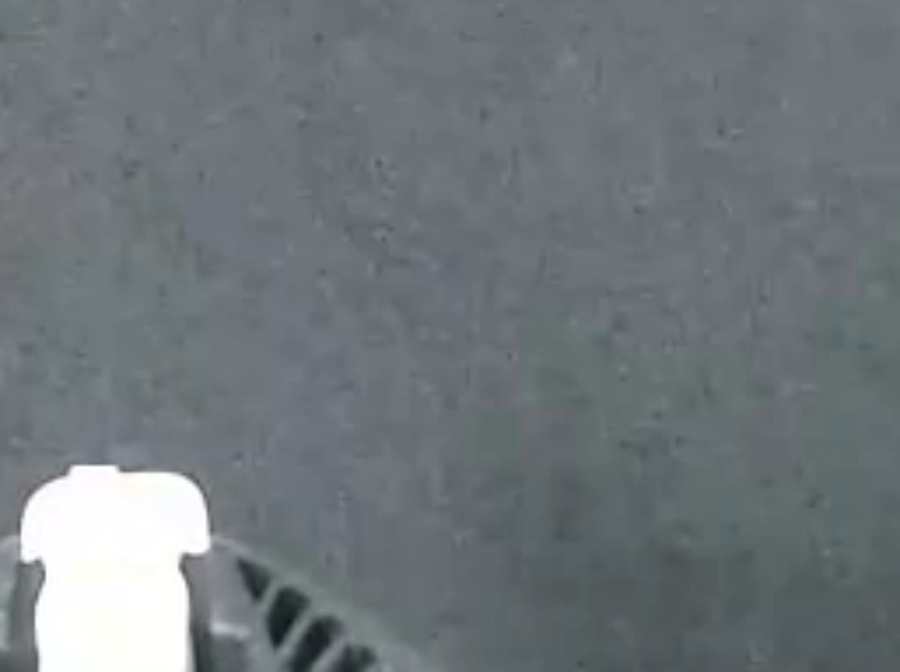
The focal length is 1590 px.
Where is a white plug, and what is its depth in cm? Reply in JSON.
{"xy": [117, 572], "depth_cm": 12.2}
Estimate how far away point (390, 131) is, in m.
0.24
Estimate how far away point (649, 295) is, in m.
0.23
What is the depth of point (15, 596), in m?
0.12
